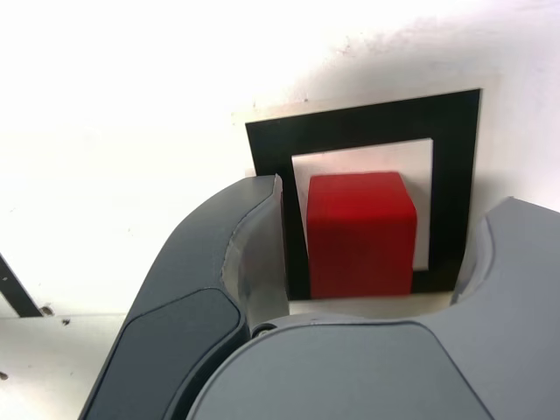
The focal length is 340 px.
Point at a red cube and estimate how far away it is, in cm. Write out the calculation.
Location: (360, 213)
Edges: (307, 237), (414, 232)
Span in pixels = √((414 − 307)² + (237 − 232)²) = 107 px
True span ≈ 3.9 cm
Distance from the camera = focal length × true span ÷ span in pixels = 340 × 3.9 ÷ 107 = 12.4 cm
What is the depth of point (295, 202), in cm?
16.8
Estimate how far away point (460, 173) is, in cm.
15.1
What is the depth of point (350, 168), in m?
0.156
